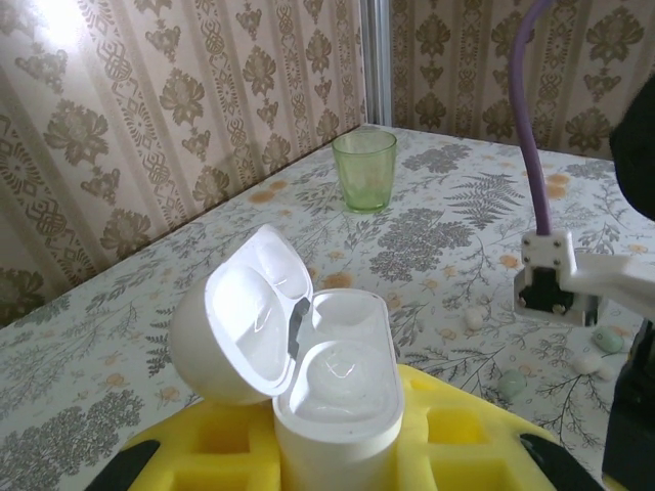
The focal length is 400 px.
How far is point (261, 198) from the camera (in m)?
0.612
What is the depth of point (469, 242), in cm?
46.5
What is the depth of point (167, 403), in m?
0.329
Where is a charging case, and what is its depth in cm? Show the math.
Position in the image: (338, 399)
Edges: (216, 269), (390, 454)
Size in pixels = √((390 − 216)² + (454 − 269)²) = 254 px
Physical size ≈ 3.9 cm
Depth = focal length × physical size / size in pixels = 400 × 3.9 / 254 = 6.1 cm
